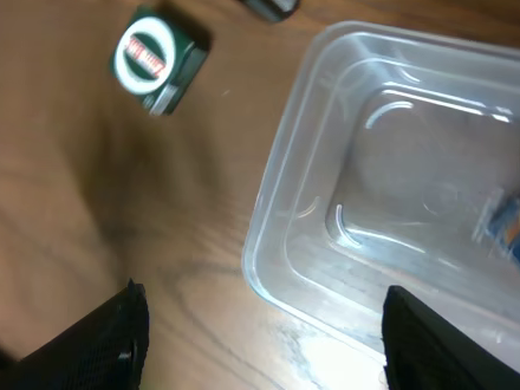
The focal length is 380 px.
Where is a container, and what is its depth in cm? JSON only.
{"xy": [435, 122], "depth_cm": 23.6}
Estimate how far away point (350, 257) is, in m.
0.26
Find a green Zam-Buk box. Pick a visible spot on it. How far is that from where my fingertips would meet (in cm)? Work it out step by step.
Where the fingertips would meet: pixel (264, 316), depth ≈ 9.5 cm
Green Zam-Buk box: pixel (158, 57), depth ≈ 28.2 cm
Forward = object depth - fingertip depth = 28.2 - 9.5 = 18.7 cm
Right of the fingertips ≈ -7.8 cm
Down from the fingertips ≈ -12.2 cm
Distance = sqrt(forward^2 + right^2 + down^2) = sqrt(18.7^2 + (-7.8)^2 + (-12.2)^2) = 23.7 cm
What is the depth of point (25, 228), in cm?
38.9
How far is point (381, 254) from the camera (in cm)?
25.2
